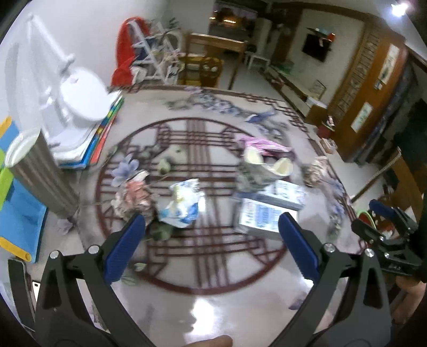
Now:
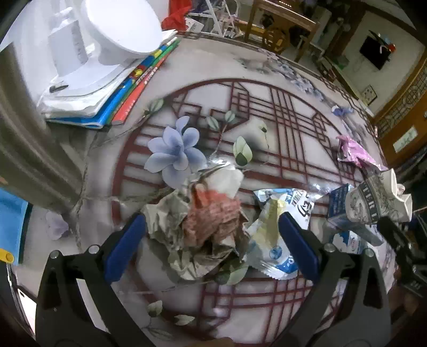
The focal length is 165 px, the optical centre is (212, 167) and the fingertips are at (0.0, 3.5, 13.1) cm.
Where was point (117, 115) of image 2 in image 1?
[92, 159]
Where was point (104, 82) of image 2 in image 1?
[82, 140]
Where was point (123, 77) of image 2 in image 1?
[92, 135]
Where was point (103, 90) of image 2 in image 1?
[82, 145]
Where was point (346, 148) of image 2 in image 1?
[246, 146]
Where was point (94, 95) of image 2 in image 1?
[78, 148]
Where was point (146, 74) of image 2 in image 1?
[105, 130]
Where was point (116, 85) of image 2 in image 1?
[89, 140]
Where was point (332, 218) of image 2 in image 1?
[233, 194]
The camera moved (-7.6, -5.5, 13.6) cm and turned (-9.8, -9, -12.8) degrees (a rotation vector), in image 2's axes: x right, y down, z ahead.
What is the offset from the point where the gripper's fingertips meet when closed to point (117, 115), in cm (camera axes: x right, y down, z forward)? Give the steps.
Match in image 1: (92, 159)
Lens distortion: too large to triangulate
Estimated depth: about 18.1 cm
Right of the camera: about -12.3 cm
Down from the camera: about -6.8 cm
From the fingertips = (right, down, depth) - fingertips = (-12.3, -6.8, 18.1) - (0.0, 3.5, 13.1) = (-12.3, -10.3, 5.0) cm
Between the fingers? no
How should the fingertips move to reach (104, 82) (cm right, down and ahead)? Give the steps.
Match in image 1: (82, 140)
Lens distortion: too large to triangulate
Estimated depth: about 15.7 cm
Right of the camera: about -13.9 cm
Down from the camera: about -11.0 cm
From the fingertips = (right, down, depth) - fingertips = (-13.9, -11.0, 15.7) - (0.0, 3.5, 13.1) = (-13.9, -14.5, 2.6) cm
Between the fingers? no
